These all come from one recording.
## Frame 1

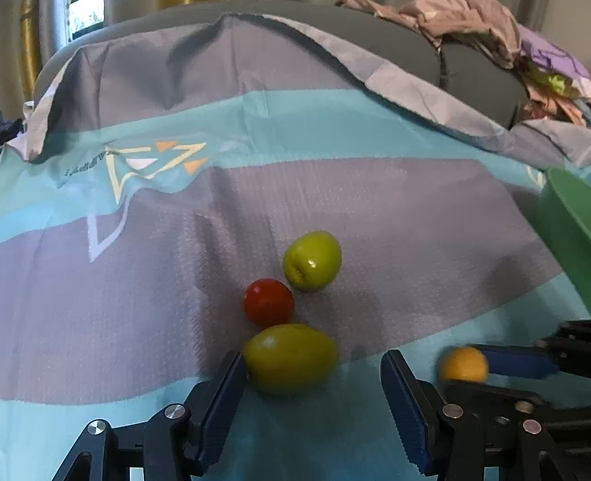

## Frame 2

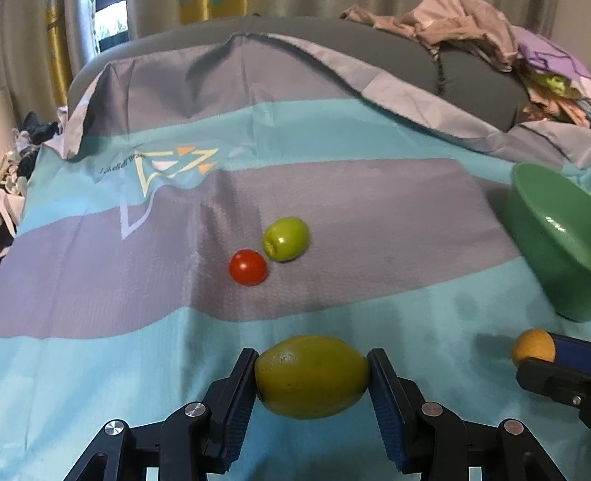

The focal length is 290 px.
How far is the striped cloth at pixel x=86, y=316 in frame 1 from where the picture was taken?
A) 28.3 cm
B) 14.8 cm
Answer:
B) 14.8 cm
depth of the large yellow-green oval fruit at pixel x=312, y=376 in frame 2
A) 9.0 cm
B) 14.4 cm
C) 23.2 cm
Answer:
A) 9.0 cm
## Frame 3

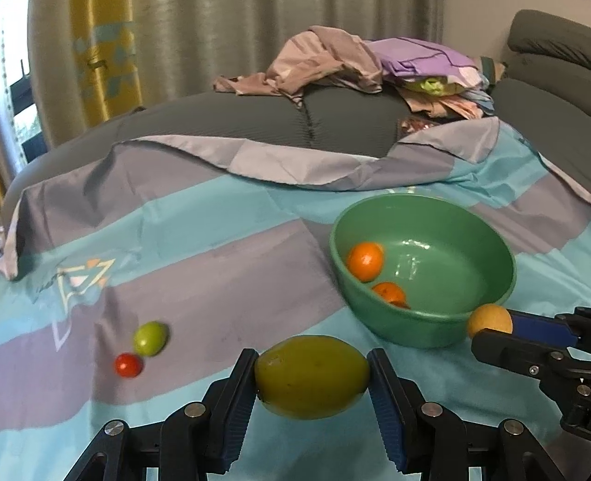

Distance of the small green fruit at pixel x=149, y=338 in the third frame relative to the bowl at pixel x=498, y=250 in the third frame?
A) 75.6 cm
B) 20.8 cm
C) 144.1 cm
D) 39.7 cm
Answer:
D) 39.7 cm
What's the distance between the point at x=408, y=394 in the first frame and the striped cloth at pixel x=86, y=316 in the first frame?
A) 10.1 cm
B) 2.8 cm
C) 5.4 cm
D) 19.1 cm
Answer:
D) 19.1 cm
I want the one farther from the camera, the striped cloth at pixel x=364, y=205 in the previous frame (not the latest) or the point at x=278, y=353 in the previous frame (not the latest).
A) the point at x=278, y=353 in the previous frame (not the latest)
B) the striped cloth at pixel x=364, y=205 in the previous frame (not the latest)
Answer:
B) the striped cloth at pixel x=364, y=205 in the previous frame (not the latest)
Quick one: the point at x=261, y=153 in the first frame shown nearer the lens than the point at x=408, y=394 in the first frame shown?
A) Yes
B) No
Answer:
B) No
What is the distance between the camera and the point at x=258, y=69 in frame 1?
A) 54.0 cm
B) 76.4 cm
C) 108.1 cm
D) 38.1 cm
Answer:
D) 38.1 cm
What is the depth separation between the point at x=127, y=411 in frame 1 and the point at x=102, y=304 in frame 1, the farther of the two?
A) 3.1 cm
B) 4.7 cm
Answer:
B) 4.7 cm
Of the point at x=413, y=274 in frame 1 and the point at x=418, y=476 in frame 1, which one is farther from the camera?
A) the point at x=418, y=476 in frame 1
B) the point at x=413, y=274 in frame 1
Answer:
B) the point at x=413, y=274 in frame 1
